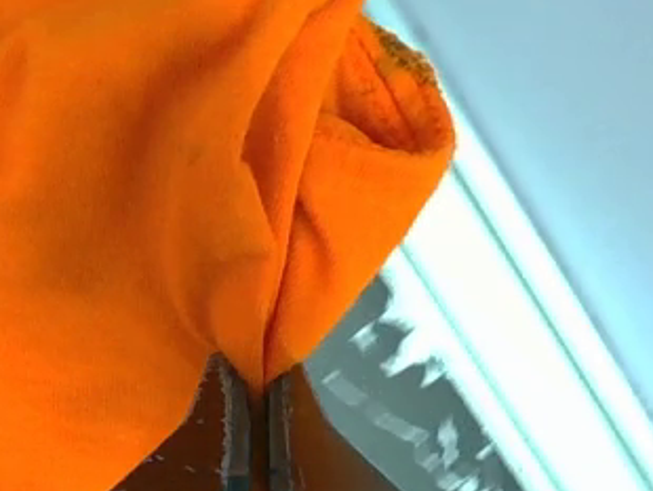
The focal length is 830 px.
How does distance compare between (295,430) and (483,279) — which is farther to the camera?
(483,279)

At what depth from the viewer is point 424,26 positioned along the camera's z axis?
0.703 ft

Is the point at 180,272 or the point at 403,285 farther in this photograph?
the point at 403,285

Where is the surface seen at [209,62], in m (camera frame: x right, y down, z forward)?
(-0.019, -0.029, 0.132)

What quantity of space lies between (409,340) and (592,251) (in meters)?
0.06

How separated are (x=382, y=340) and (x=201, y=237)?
90 mm

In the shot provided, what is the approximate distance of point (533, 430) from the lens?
0.23 meters

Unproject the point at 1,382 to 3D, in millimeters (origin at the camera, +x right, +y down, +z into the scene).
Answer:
(-62, 26, 151)

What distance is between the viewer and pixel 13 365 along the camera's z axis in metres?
0.15

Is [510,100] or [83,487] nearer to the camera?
[83,487]

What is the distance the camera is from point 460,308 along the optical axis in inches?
8.61

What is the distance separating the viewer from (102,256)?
147 millimetres

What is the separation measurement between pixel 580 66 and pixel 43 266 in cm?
13.4

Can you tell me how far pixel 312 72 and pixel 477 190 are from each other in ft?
0.33

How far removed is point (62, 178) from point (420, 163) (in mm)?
63

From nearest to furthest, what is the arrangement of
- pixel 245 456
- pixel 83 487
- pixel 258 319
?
1. pixel 245 456
2. pixel 258 319
3. pixel 83 487

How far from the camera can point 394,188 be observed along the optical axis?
0.13m

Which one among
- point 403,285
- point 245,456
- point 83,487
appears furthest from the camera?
point 403,285

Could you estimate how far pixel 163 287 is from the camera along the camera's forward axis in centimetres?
14.5

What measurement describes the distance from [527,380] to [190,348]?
0.11 meters

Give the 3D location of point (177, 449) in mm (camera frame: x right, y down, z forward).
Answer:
(-18, 25, 100)

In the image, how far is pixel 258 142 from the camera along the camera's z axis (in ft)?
0.42

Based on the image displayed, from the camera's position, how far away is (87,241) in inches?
5.78
